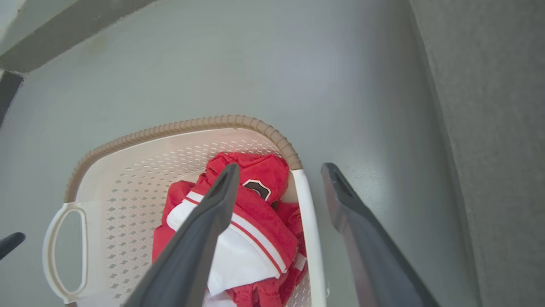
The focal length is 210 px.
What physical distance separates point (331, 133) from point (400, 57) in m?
0.136

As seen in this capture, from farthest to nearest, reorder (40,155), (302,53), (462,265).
(40,155) > (302,53) > (462,265)

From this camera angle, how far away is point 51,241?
21.5 cm

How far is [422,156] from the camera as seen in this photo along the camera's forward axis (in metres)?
0.246

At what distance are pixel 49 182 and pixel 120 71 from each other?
1.148ft

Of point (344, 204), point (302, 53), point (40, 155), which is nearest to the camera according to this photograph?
point (344, 204)

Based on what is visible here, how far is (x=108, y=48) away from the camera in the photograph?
0.500 m

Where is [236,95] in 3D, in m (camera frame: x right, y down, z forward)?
(-0.061, -0.098, 0.353)

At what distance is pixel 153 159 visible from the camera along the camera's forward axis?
0.264 meters

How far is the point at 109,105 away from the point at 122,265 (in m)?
0.368

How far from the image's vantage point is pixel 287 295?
23.3 centimetres

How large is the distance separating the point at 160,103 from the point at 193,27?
16.6cm

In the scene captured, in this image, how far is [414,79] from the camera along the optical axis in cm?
26.2

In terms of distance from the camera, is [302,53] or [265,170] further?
[302,53]

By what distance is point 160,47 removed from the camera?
435 mm

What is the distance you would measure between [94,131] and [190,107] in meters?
0.281

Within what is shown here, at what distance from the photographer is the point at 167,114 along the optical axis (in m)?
0.401

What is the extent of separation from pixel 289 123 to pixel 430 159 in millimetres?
183

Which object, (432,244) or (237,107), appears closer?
(432,244)

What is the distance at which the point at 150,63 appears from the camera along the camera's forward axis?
439mm

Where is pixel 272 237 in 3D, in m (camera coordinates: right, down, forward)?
(0.000, 0.093, 0.229)

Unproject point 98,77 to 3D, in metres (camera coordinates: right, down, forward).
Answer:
(-0.428, -0.188, 0.498)

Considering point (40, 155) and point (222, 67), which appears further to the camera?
point (40, 155)
